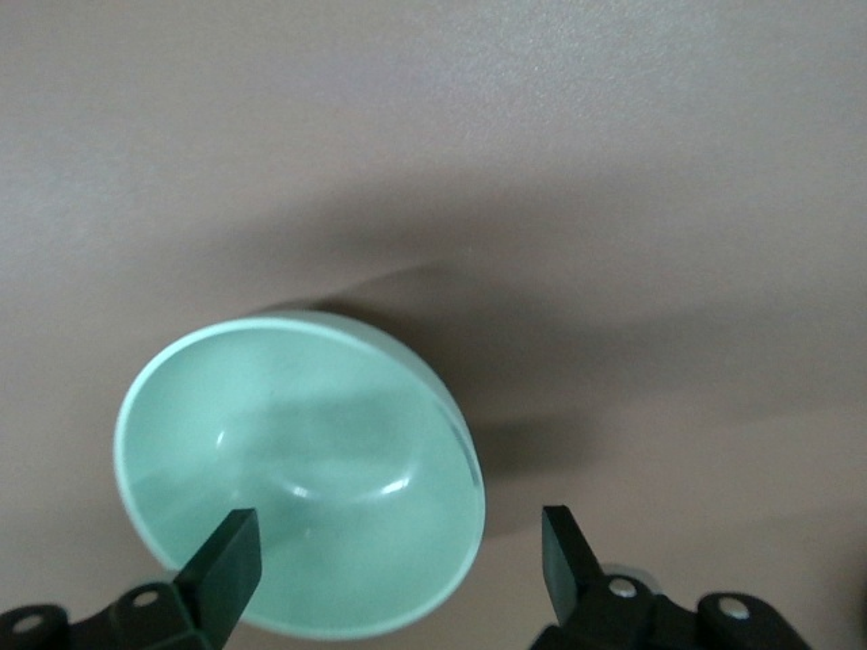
Which side of the fingers is the green bowl at column 305, row 474 on, and how far over? Use centimetres.

left: 4.9

Measured only along the gripper's pointing direction, how far away from the fingertips is the green bowl at column 305, row 474? Use centimetres. Digits only.

7.6

